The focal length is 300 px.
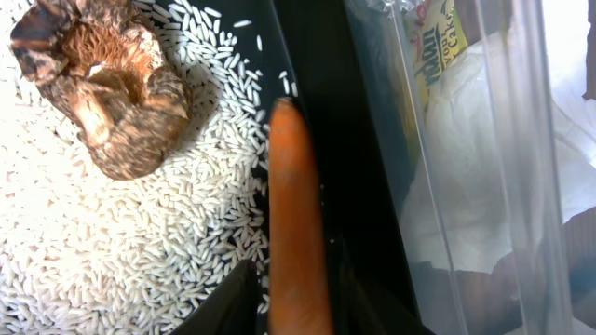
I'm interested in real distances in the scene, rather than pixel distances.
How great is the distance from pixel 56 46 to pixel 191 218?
3.00 inches

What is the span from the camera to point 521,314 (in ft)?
0.640

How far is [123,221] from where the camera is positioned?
0.406 feet

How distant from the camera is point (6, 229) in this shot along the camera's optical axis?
0.113 metres

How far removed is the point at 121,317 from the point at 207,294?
37 mm

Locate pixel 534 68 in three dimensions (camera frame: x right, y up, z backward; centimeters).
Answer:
(10.8, 4.6, -13.8)

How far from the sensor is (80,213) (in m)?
0.119

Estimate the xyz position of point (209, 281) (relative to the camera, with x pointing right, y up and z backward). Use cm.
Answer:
(-4.1, -5.2, -13.8)

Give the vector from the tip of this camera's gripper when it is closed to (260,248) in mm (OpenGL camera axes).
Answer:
(-18, -4, -47)

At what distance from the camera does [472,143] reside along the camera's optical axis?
14.5 centimetres

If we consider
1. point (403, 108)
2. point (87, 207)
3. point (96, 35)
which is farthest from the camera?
point (403, 108)

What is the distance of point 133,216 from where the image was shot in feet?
0.408

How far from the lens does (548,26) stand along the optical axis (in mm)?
135

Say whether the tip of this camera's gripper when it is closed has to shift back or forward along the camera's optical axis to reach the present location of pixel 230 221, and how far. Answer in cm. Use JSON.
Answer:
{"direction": "forward", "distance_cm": 4.1}

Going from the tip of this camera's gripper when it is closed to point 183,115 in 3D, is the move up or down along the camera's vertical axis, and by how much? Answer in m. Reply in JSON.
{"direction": "up", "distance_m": 0.050}

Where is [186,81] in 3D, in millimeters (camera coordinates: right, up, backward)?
(-45, 35, -121)

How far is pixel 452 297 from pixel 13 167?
224 mm

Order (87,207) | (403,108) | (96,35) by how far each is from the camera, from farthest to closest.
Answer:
(403,108) > (87,207) > (96,35)

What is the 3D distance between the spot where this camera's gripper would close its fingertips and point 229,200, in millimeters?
53

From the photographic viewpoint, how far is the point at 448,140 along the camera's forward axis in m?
0.144

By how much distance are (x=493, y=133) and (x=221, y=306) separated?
143mm

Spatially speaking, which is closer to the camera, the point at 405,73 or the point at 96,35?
the point at 96,35

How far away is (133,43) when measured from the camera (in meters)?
0.099

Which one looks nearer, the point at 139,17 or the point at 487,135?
the point at 139,17

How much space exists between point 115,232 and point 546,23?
20.8cm

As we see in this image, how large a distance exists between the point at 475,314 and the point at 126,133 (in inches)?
8.59
